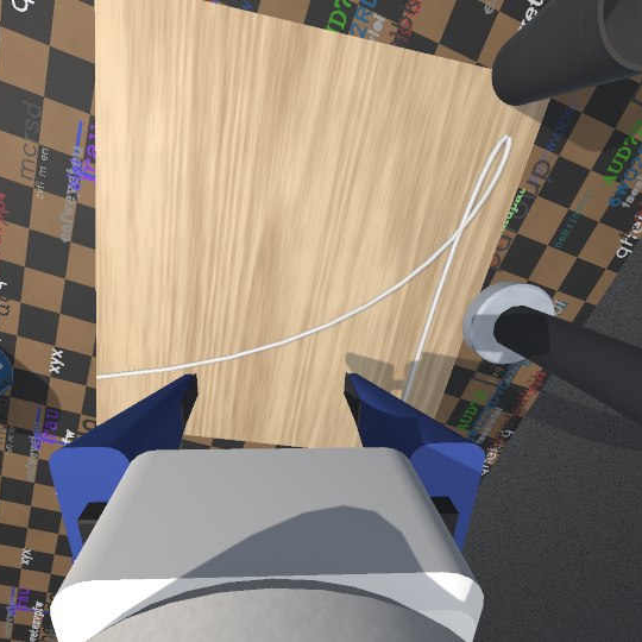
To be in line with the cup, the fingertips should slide 0.20 m right.
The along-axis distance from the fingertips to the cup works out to 0.11 m.
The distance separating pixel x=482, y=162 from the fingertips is 0.31 m.
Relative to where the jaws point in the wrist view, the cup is 0.17 m up.
